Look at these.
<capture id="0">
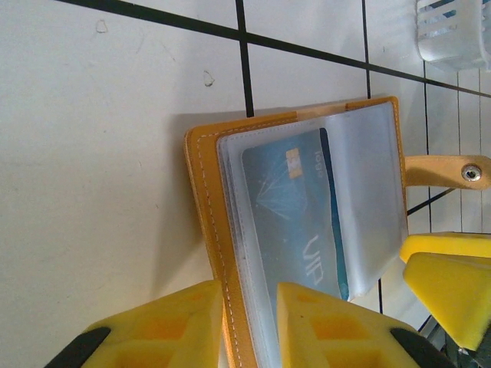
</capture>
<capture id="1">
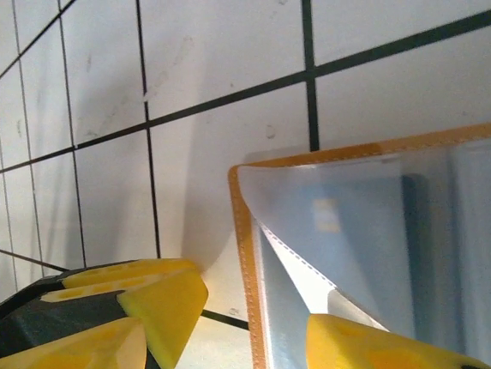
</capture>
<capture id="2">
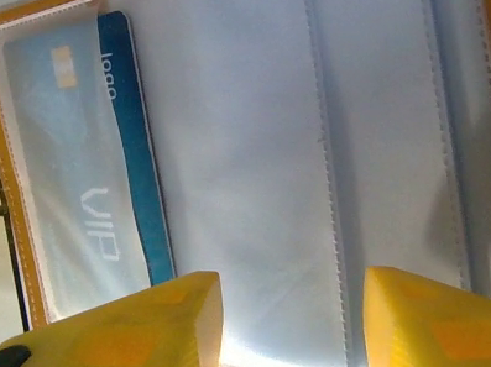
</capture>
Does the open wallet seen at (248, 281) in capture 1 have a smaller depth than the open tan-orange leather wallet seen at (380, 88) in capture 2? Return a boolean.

false

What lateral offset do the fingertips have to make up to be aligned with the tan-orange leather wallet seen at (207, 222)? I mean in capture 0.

1.3 cm to the left

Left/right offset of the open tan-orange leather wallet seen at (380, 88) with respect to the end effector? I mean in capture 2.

1.7 cm to the right

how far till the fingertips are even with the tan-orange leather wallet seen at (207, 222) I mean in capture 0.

1.1 cm

